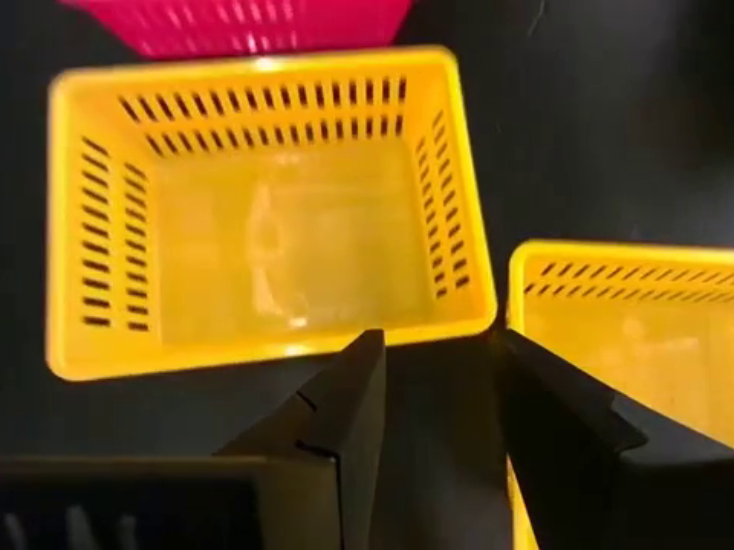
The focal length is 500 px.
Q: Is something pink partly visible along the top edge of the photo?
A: Yes, it is.
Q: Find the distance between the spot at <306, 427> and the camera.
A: 6.6 cm
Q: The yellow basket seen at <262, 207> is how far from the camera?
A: 24.0 cm
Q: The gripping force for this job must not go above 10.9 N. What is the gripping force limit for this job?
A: The gripping force limit is 10.9 N.
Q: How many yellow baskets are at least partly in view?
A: Two yellow baskets.
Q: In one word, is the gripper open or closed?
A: Open
